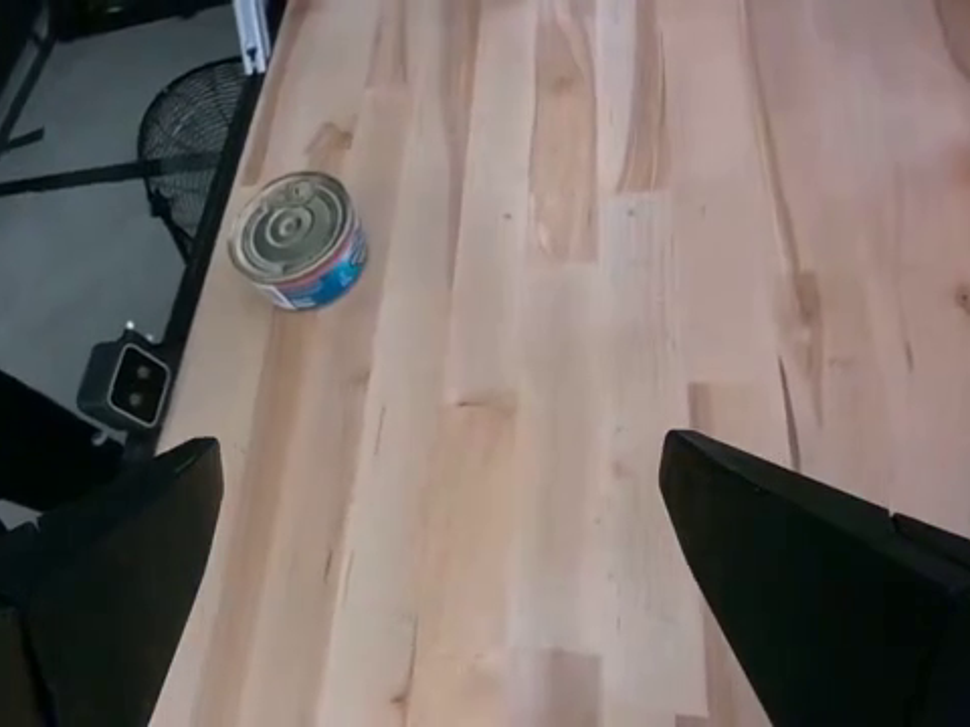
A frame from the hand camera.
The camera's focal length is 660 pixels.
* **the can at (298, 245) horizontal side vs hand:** Left
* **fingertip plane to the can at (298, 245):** 0.315 metres
